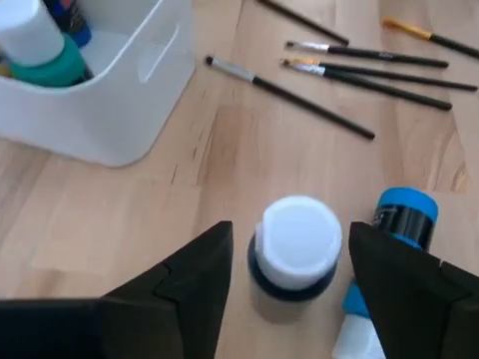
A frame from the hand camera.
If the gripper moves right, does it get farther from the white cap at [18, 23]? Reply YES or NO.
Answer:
YES
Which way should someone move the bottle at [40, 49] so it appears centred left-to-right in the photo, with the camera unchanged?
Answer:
right
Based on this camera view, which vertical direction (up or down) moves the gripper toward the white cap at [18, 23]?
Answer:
up
